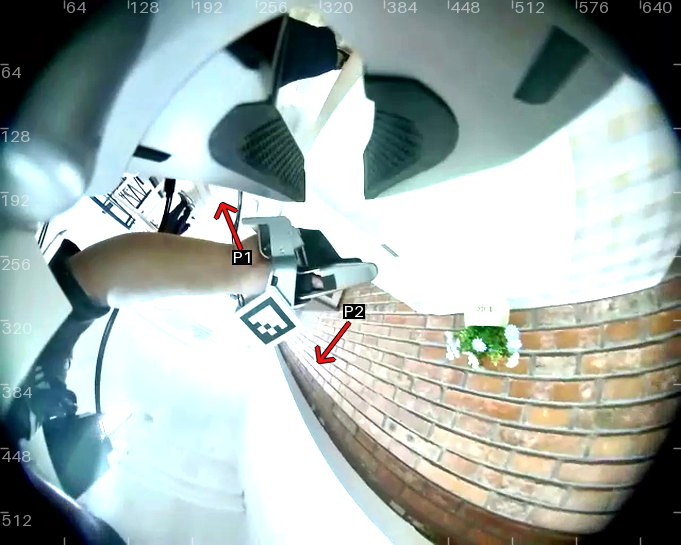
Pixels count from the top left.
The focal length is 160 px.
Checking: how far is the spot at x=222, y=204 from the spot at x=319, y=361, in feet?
about 7.6 ft

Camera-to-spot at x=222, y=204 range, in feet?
about 6.1 ft

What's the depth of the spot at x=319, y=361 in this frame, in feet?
about 3.7 ft

